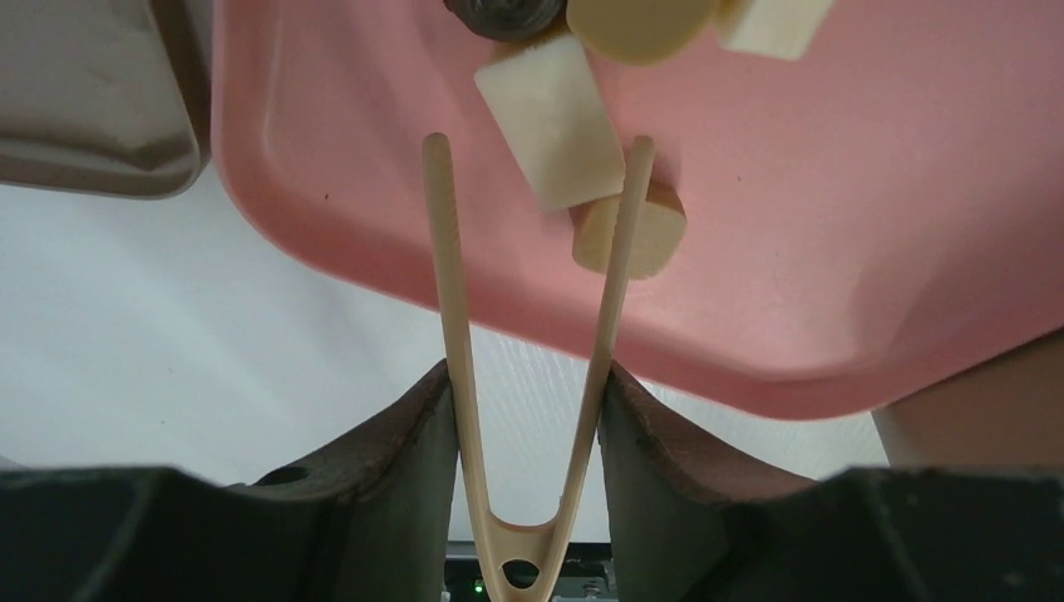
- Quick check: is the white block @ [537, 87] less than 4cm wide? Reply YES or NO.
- YES
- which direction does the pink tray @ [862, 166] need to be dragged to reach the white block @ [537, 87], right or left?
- Left
